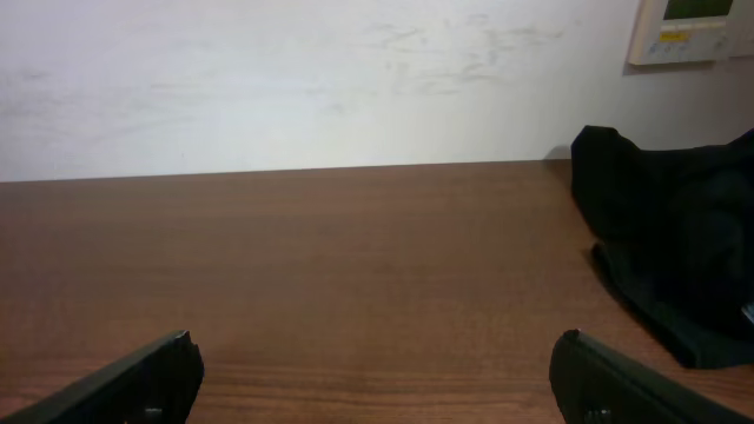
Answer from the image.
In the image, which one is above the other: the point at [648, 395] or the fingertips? the fingertips
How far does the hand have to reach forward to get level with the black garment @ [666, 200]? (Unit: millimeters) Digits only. 268
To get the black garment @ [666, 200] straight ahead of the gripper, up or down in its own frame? down
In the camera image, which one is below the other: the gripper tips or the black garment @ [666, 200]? the gripper tips
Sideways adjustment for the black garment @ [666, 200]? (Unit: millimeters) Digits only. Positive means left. -282
